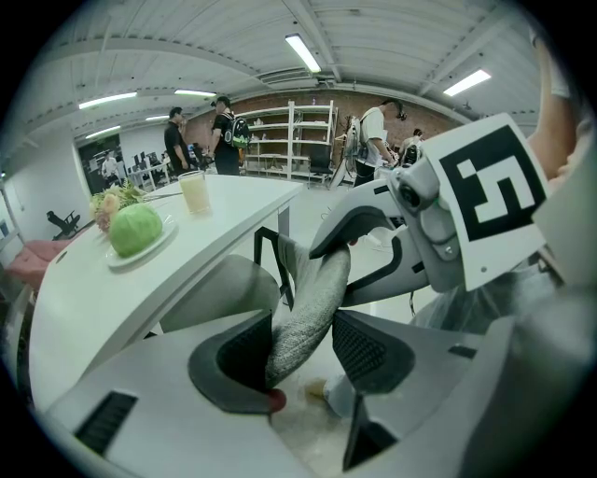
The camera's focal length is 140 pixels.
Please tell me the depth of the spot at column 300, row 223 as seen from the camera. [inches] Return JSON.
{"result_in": 70.1}
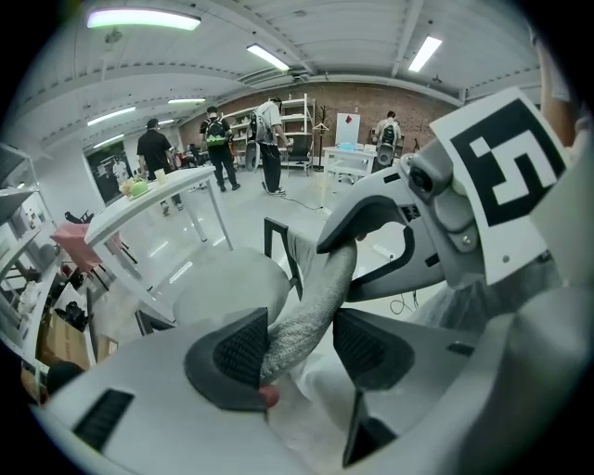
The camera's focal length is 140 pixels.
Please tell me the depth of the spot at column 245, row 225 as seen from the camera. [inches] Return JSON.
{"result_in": 63.2}
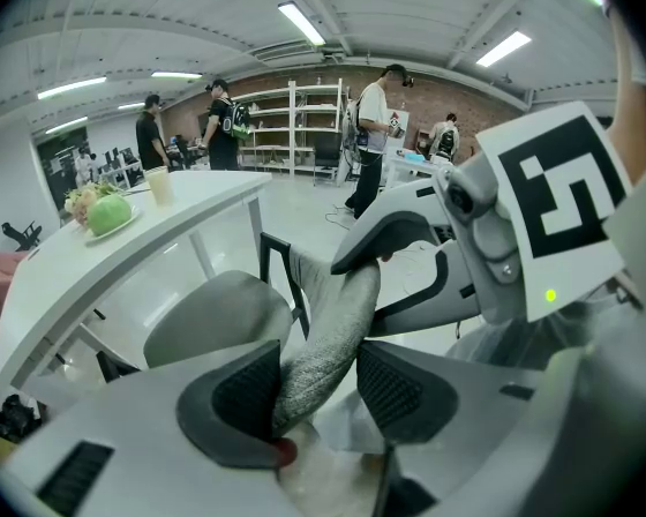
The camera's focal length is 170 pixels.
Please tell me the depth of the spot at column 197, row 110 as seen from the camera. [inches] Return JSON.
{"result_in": 123.9}
